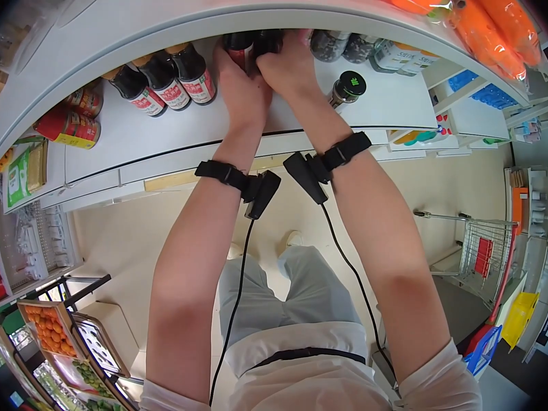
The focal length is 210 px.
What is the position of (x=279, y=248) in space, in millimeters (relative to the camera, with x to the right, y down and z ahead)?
(32, 266, 1279)

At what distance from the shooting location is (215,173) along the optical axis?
261 mm

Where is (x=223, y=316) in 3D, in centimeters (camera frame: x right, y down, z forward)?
(-14.7, 32.8, 54.7)

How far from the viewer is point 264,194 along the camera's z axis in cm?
29.1

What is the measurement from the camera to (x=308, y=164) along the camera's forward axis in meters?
0.248

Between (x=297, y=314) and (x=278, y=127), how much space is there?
1.531 ft

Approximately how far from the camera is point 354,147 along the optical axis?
22.7 centimetres

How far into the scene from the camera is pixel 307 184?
25.6cm

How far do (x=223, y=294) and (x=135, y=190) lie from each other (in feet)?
1.758

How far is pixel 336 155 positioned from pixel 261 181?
0.349ft

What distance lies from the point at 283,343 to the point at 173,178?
2.243ft

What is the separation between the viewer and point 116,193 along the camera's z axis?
735 millimetres

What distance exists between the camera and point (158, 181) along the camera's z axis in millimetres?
739

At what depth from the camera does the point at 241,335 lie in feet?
1.561

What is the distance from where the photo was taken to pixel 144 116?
31.4 centimetres

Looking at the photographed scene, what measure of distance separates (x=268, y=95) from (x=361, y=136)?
5.42 inches

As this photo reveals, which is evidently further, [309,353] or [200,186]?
[309,353]

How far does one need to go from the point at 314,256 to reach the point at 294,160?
1.773ft

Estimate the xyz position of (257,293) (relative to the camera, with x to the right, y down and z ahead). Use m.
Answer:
(-0.051, 0.277, 0.622)
